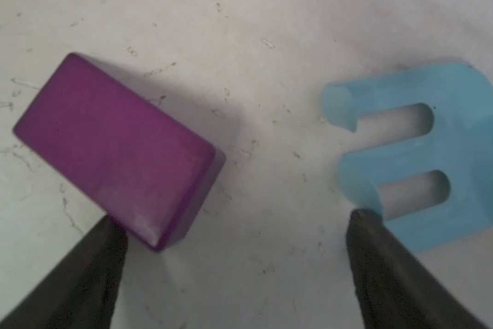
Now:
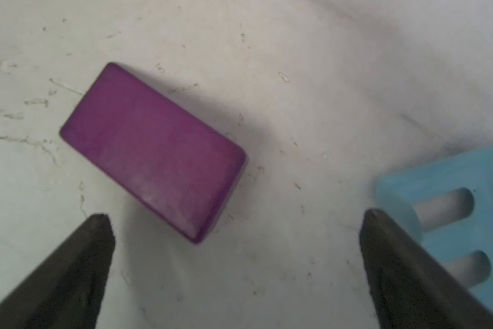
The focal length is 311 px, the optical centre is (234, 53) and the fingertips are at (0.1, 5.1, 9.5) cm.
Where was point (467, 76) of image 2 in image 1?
[461, 17]
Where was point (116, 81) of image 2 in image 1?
[75, 74]
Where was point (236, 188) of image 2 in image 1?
[219, 176]
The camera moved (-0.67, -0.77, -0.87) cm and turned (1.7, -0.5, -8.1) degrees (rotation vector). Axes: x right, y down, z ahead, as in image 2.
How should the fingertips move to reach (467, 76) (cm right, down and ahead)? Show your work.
Match in image 1: (461, 17)
Lens distortion: small, but non-square pixels can throw off triangulation
Depth ≈ 16.3 cm
Right of the camera = (x - centre x) × depth / focal length = (467 - 234) × 16.3 / 311 = 12.2 cm
Down from the camera = (y - centre y) × depth / focal length = (76 - 53) × 16.3 / 311 = 1.2 cm
Offset = (right, down, depth) - fingertips = (12.2, 1.2, 16.3) - (0.1, 5.1, 9.5) = (12.1, -3.9, 6.8) cm
Between the fingers? no
